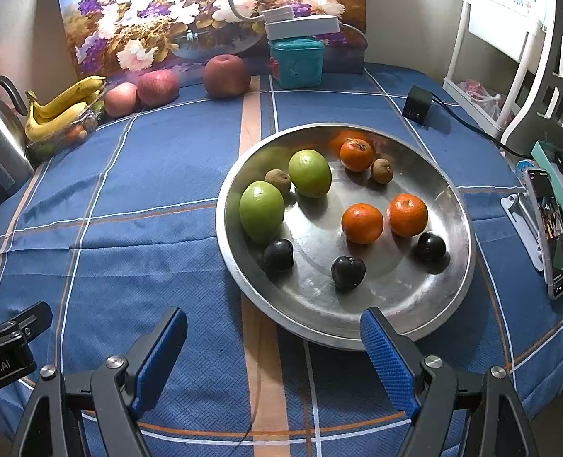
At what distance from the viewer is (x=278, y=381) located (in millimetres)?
158

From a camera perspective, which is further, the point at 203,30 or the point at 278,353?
the point at 203,30

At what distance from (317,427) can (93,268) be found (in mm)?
254

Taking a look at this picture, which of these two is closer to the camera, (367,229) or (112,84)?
(367,229)

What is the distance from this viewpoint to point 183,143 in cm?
30.4

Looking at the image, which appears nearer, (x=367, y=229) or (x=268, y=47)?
(x=367, y=229)

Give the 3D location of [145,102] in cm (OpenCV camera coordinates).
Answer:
(-23.8, -22.8, 36.6)

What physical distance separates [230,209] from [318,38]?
1.288 ft

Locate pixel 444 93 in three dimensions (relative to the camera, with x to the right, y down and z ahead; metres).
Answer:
(0.355, -0.298, 0.412)

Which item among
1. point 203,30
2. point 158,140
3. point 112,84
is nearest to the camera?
point 158,140

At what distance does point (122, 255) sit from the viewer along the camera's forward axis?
8.55 inches

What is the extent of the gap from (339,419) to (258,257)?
14.4 centimetres

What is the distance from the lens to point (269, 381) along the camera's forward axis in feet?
0.52

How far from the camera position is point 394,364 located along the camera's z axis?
0.240ft

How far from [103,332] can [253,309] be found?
0.14 metres

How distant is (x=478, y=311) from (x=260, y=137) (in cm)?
30.6

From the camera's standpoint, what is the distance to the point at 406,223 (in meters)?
0.20

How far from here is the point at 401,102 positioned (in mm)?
364

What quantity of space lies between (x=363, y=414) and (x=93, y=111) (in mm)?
580

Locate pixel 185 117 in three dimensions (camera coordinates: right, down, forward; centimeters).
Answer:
(-14.4, -17.2, 34.2)

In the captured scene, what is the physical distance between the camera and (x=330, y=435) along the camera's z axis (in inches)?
5.21

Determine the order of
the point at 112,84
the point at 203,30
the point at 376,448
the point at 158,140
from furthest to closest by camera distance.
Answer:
the point at 112,84
the point at 203,30
the point at 158,140
the point at 376,448

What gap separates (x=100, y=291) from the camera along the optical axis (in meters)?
0.20
